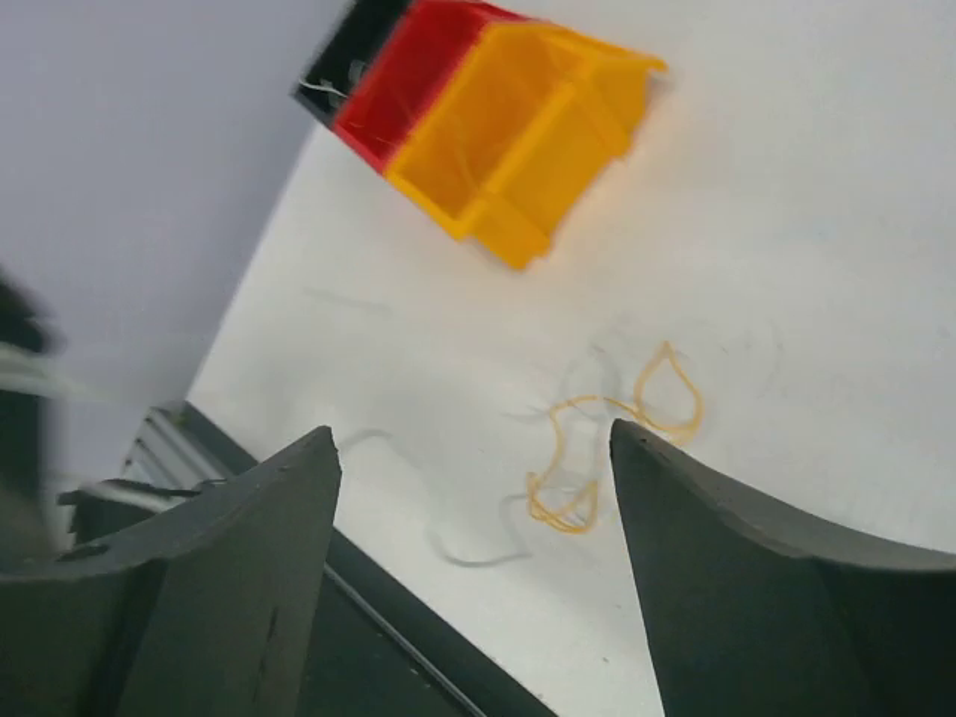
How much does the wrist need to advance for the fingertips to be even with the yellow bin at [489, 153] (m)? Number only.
0.360
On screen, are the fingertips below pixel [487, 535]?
no
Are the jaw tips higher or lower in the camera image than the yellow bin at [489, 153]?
lower
